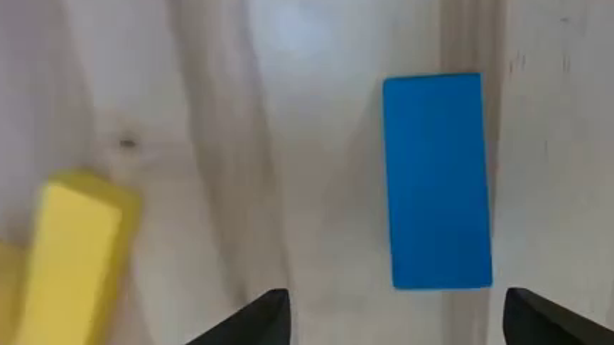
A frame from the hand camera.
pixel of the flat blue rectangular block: (437,181)
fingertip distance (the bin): can't see any bin
